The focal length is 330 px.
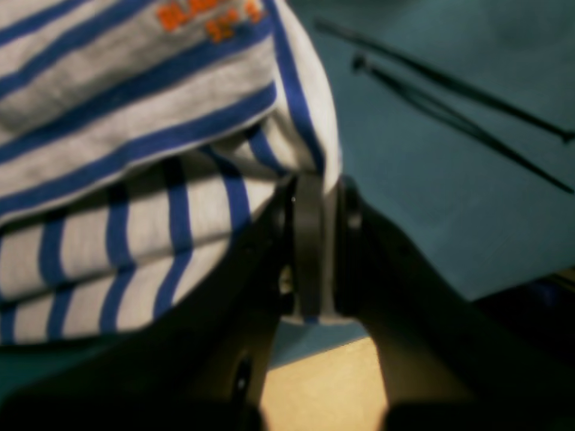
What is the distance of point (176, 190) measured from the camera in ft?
0.406

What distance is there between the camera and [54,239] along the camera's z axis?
4.93 inches

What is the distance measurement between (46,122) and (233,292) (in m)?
0.091

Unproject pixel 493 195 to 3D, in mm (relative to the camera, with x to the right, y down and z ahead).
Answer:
(109, -11, 161)

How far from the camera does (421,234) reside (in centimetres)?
15.9

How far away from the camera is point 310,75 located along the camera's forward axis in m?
0.108

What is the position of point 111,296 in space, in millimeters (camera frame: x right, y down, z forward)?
(-65, 30, 130)

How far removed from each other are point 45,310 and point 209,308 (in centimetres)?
10.1

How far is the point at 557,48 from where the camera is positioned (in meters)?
0.149

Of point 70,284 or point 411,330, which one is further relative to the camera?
point 70,284

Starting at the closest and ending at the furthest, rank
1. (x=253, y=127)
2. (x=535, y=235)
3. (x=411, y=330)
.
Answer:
1. (x=411, y=330)
2. (x=253, y=127)
3. (x=535, y=235)

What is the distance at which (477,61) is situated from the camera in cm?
14.4

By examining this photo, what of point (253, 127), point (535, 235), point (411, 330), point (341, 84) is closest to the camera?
point (411, 330)

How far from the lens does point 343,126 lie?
0.464 ft

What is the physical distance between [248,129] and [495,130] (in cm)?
12.4

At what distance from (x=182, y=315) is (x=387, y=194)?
0.114m

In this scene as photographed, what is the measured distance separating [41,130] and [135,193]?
0.107ft

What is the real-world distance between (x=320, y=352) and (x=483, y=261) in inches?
3.98

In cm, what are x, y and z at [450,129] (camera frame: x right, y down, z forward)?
(7.8, -4.2, 14.9)

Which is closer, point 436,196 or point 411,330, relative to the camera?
point 411,330

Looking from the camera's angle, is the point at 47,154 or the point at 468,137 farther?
the point at 468,137

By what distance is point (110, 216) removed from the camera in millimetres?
124

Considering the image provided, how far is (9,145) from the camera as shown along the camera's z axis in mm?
116
